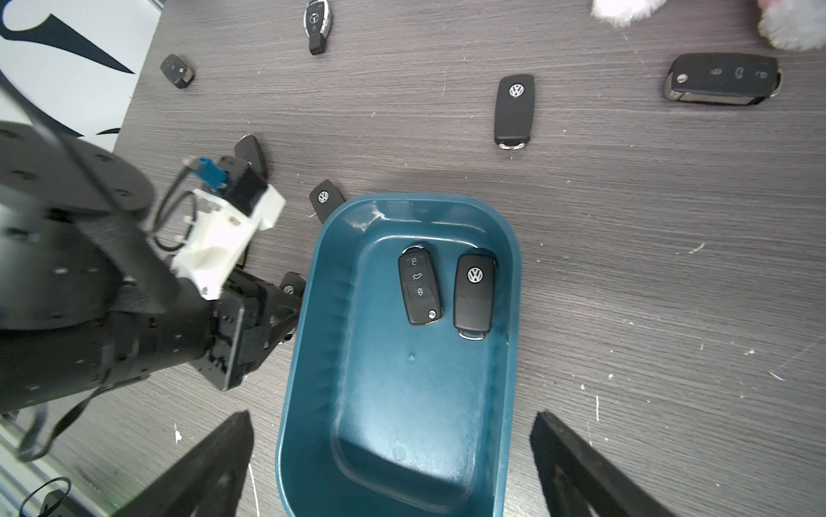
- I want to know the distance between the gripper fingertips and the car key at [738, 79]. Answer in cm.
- approx. 34.0 cm
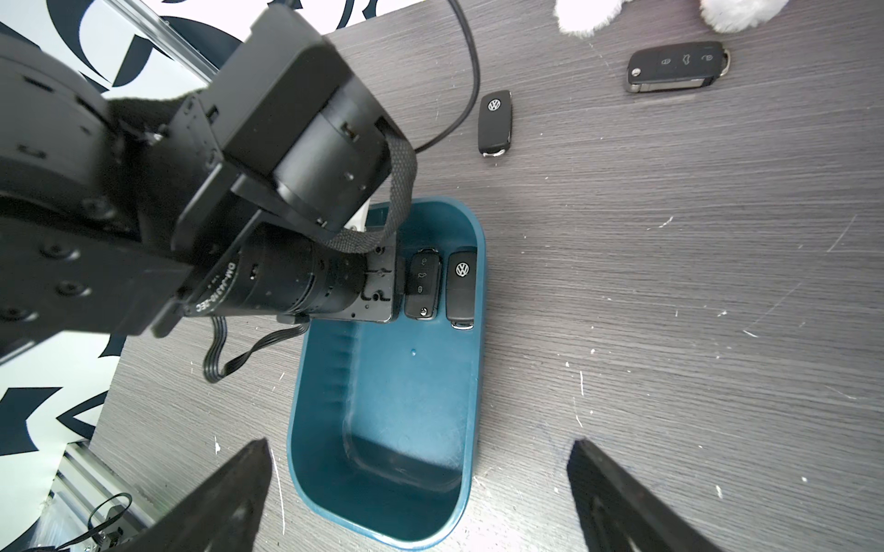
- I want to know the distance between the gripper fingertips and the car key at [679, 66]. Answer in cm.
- approx. 34.2 cm
